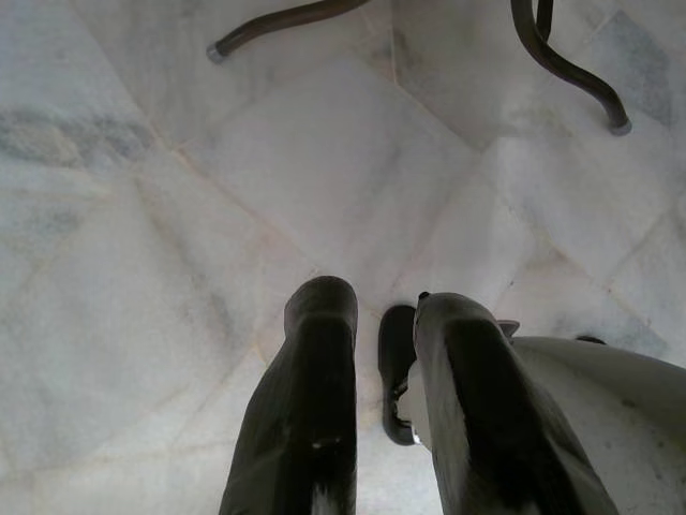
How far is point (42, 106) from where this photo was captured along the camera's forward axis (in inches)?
25.82

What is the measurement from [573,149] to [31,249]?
2.794ft

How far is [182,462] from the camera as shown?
2.078 ft

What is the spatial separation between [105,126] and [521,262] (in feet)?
2.204

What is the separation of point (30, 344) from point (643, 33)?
1085 millimetres

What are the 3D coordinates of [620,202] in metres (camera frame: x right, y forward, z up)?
(0.436, 0.692, 0.088)

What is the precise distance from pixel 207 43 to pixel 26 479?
699 millimetres

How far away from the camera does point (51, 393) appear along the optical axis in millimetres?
634

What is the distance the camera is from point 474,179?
2.227ft

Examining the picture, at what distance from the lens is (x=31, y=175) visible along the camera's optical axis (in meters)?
0.650

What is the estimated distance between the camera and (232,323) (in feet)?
2.123

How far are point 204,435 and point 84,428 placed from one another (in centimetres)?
17.5

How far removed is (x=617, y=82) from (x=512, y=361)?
0.816 metres

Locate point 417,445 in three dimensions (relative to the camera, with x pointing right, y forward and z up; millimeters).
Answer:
(104, 645, -280)

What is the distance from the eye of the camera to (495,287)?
2.196ft

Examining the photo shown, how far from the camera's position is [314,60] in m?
0.677

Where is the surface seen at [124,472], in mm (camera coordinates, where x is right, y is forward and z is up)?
(-325, 630, -314)

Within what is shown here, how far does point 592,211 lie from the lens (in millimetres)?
688
